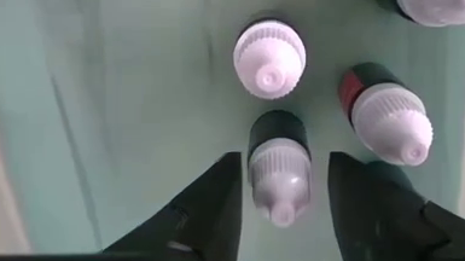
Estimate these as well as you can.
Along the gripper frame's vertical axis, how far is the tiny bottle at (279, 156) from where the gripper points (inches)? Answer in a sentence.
Go 0.4 inches up.
